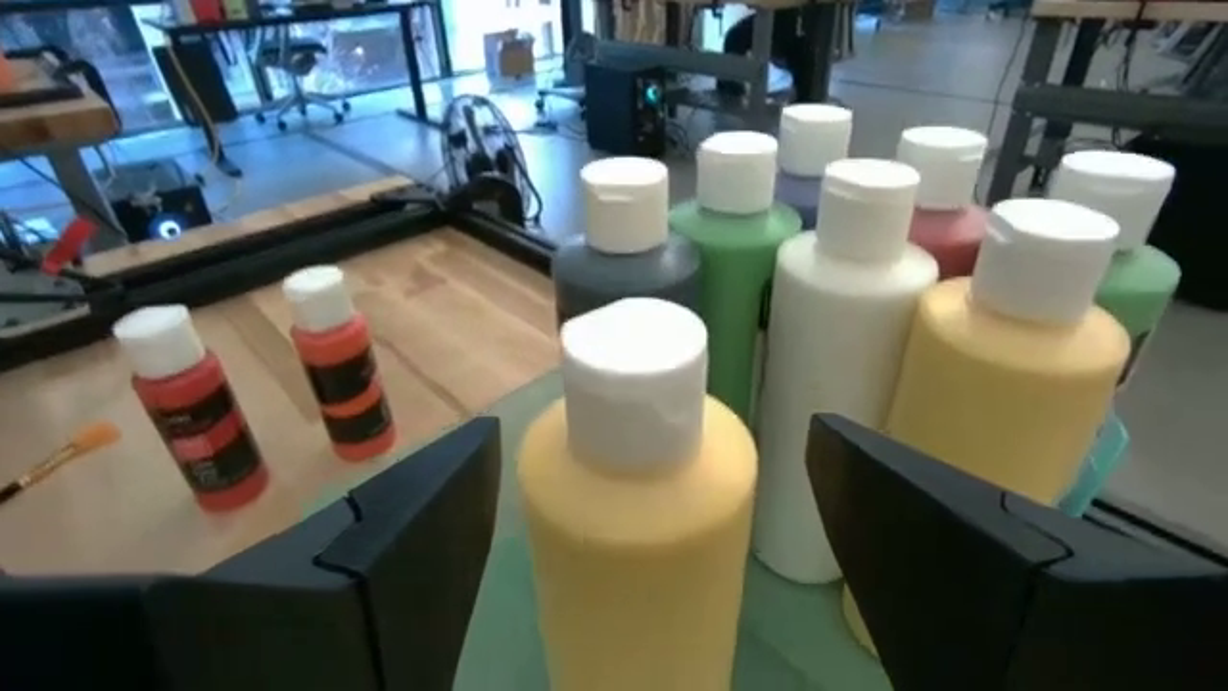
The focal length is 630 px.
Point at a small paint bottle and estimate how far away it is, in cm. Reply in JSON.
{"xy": [330, 334], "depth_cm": 29.1}
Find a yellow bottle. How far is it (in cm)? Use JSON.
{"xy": [637, 452], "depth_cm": 11.2}
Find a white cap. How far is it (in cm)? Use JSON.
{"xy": [637, 342], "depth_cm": 11.2}
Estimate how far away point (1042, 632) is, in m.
0.059
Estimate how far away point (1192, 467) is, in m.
1.424
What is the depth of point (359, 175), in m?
3.183
